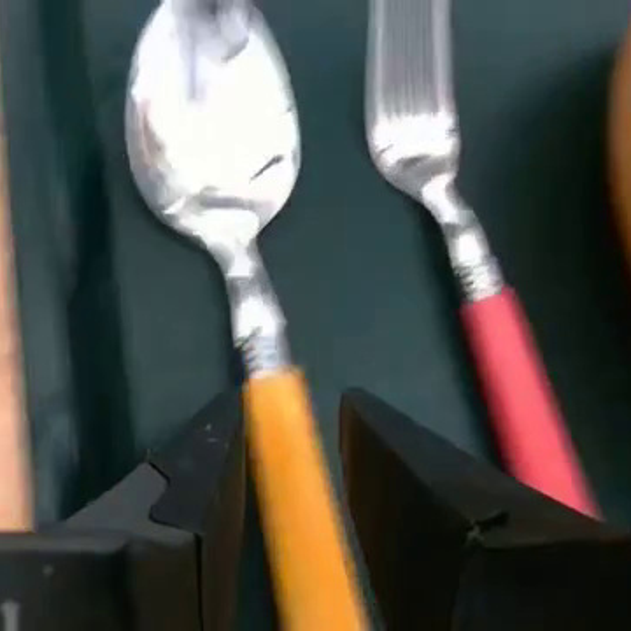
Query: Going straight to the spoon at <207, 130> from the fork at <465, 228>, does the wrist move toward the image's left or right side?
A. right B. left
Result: B
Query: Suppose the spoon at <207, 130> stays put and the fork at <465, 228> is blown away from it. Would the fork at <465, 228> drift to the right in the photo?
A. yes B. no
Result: A
